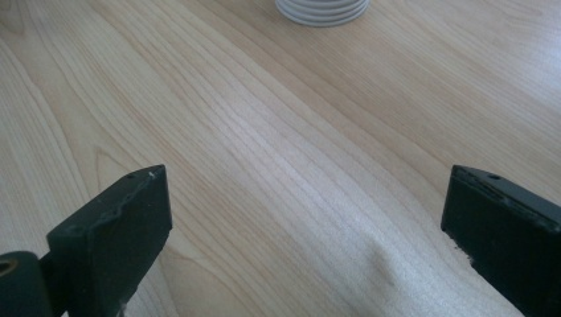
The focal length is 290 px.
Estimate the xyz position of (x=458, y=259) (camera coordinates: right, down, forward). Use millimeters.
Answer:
(80, 45, 128)

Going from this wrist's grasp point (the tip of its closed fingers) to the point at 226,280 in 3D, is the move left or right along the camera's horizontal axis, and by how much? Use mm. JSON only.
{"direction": "left", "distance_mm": 33}

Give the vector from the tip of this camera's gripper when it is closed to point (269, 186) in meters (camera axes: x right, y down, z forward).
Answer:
(-0.014, 0.008, 0.037)

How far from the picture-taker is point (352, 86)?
0.582 ft

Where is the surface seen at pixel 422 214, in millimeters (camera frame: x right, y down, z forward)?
(69, 27, 138)

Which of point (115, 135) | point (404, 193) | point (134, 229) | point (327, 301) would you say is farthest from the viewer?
point (115, 135)

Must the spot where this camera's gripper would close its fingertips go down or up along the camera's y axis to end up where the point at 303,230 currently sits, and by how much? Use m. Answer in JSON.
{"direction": "down", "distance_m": 0.028}

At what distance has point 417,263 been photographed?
0.419 ft

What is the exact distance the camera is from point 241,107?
17.4cm

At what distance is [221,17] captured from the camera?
216 millimetres

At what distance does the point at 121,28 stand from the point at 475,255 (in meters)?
0.255

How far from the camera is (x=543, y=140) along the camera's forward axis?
6.03 inches

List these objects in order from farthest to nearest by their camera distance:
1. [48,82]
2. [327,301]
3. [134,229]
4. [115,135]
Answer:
[48,82], [115,135], [327,301], [134,229]

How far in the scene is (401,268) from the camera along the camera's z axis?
0.417 ft

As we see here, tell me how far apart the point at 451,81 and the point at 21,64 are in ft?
0.958

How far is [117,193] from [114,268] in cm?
1.8

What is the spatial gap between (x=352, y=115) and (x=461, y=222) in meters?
0.095

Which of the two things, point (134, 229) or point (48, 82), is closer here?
point (134, 229)

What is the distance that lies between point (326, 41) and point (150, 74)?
0.398 ft

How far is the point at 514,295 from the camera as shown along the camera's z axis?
0.068 metres

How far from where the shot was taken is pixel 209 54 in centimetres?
19.7

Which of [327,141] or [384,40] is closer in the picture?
[327,141]

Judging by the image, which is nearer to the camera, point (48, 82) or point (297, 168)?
point (297, 168)

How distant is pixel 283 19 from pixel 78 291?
0.673 feet

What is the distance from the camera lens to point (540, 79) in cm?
17.2

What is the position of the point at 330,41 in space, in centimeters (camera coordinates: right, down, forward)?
(3.4, -8.0, 19.7)

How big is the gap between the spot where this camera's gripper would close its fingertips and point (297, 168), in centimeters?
4.1
